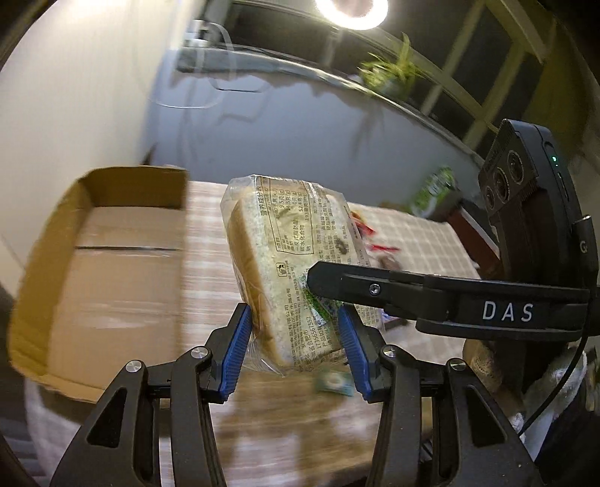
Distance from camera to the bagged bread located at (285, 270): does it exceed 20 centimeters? No.
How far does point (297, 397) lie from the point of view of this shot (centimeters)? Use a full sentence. In camera coordinates, point (297, 397) has a depth of 17.8 centimeters.
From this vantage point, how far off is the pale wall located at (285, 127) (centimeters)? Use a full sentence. In camera coordinates, the pale wall located at (285, 127) has a depth of 64.4 centimeters.
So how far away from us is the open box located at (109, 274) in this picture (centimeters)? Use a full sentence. The camera sees the open box located at (109, 274) at a depth of 18.6 centimeters.
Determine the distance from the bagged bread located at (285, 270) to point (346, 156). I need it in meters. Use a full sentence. The straight-line distance between the bagged bread located at (285, 270) and point (346, 156) is 0.748 meters.
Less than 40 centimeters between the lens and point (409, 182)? No.
